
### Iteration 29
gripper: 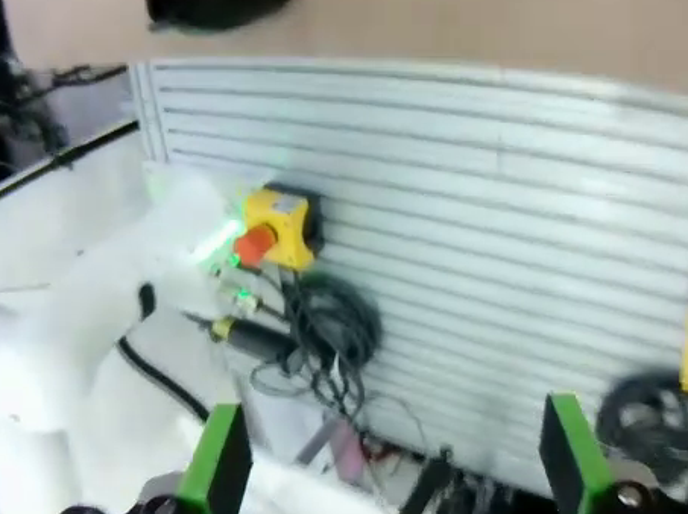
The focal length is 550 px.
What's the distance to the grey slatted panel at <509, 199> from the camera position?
Around 50.6 cm

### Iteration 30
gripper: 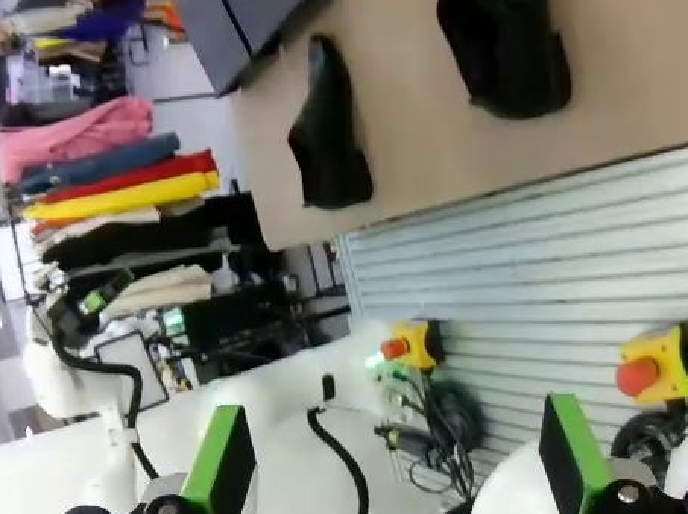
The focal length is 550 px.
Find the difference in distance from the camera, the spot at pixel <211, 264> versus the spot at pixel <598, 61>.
Around 180.9 cm
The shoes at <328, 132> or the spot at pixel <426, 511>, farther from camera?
The spot at pixel <426, 511>
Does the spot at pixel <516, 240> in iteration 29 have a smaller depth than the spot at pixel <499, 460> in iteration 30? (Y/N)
Y

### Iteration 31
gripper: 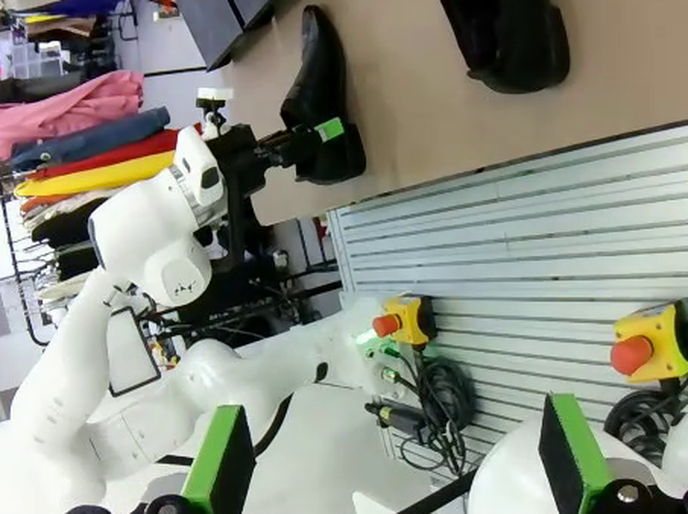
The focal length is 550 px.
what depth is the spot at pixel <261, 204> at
Around 118.3 cm
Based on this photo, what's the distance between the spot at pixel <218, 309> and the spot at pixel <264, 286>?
Around 33.1 cm
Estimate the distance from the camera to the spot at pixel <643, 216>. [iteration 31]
Around 57.7 cm
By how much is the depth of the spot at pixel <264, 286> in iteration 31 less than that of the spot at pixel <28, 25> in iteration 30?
53.0 cm
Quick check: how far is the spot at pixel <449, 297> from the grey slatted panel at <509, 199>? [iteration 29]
Around 15.2 cm
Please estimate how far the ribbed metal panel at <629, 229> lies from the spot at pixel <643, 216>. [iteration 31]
Around 2.8 cm
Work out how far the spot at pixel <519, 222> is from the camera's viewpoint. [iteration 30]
Around 75.4 cm
